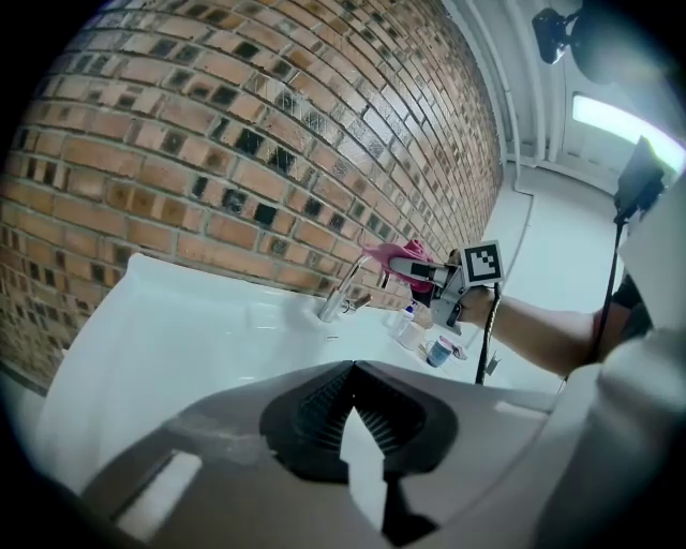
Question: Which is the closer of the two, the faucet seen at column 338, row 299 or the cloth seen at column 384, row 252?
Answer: cloth

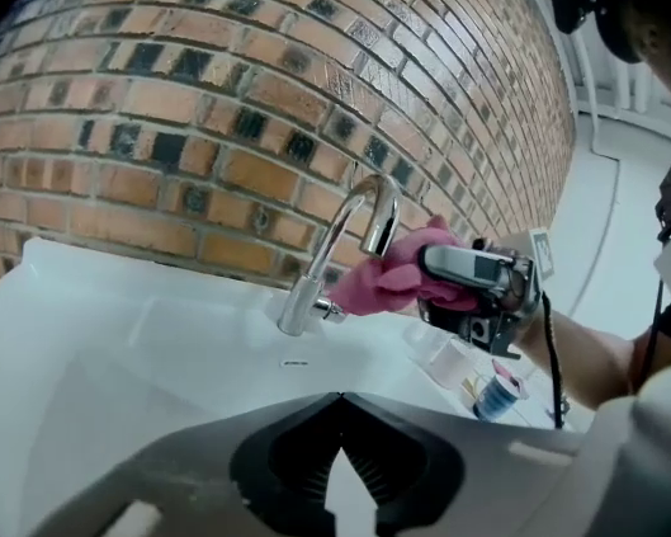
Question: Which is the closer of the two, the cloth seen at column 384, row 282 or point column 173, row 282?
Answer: cloth seen at column 384, row 282

